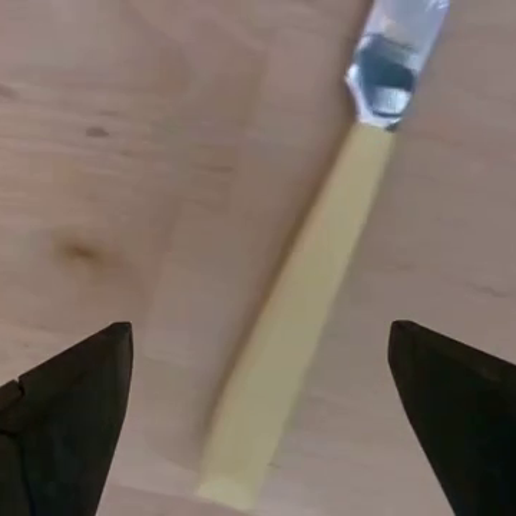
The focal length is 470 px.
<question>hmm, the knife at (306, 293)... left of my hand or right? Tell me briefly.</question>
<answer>Right, judging by the image.</answer>
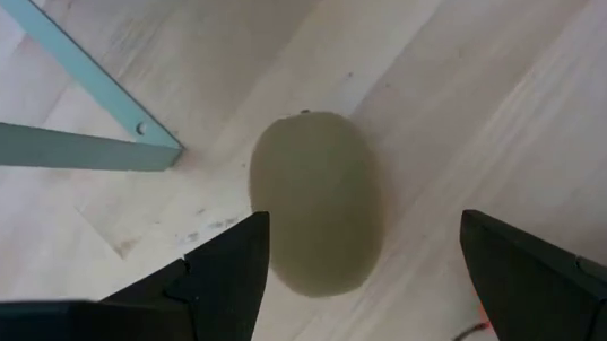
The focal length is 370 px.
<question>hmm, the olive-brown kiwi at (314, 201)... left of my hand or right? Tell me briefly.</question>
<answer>Left, judging by the image.</answer>
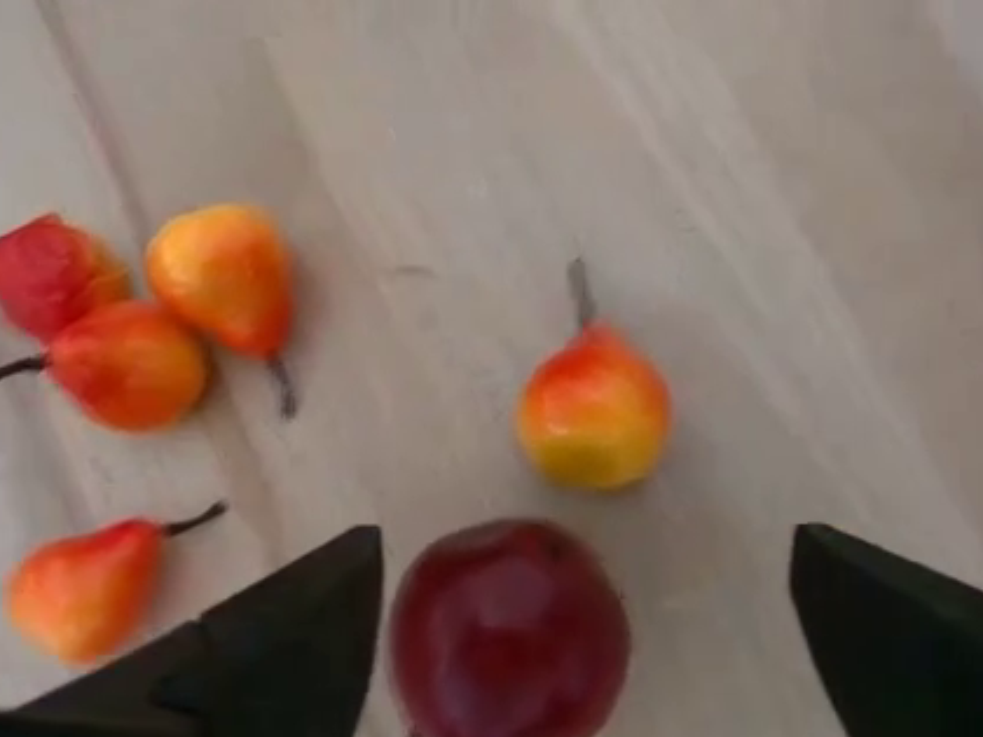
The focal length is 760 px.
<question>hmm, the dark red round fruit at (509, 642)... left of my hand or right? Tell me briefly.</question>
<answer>Left, judging by the image.</answer>
